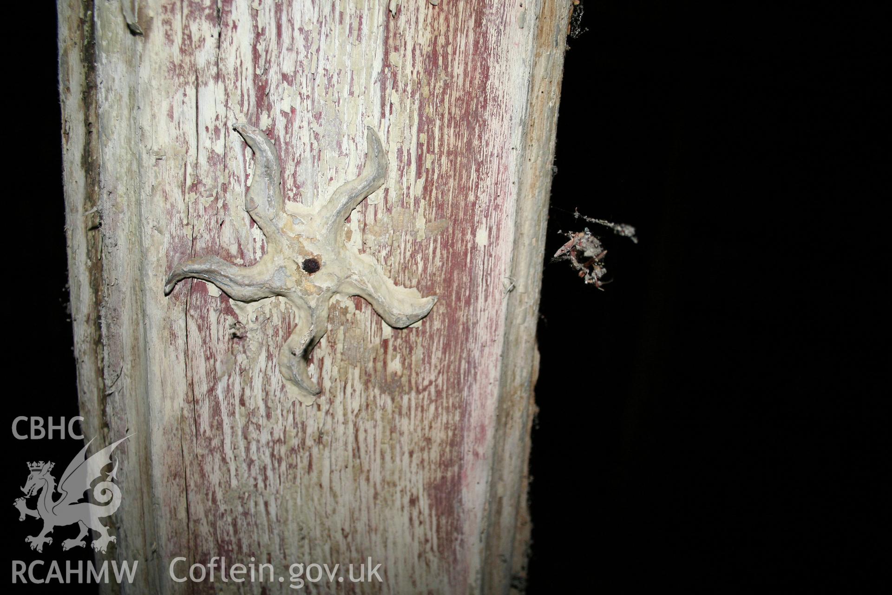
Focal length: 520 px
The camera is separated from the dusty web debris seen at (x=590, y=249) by 0.187 meters.
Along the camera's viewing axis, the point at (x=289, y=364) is 0.171 meters out.
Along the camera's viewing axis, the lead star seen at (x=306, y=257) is 0.162 meters out.
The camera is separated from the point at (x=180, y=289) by 0.167 meters.
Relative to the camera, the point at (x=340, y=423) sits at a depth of 0.180 meters.
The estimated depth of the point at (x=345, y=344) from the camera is 0.174 meters.
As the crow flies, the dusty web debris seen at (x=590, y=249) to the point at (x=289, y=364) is 0.111 meters.
